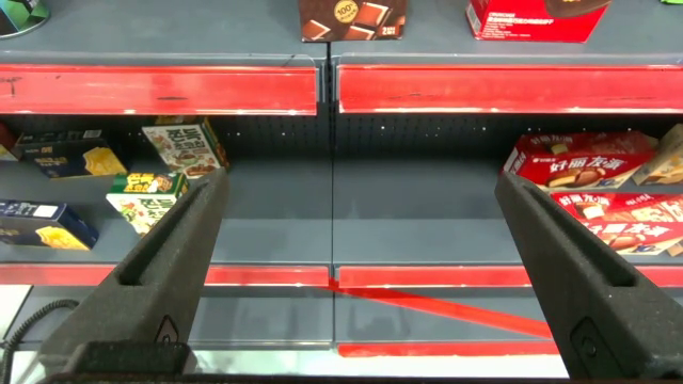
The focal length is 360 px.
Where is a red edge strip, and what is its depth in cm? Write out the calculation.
Pixel: (91, 90)
Endpoints: (158, 67), (158, 113)
Apparent size = 113 - 67 = 46 px
True size ≈ 3.9 cm
Depth = focal length * true size / apparent size = 360 * 3.9 / 46 = 30.5 cm
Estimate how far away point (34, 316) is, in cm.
95.1
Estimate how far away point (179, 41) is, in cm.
31.4
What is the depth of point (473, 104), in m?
0.329
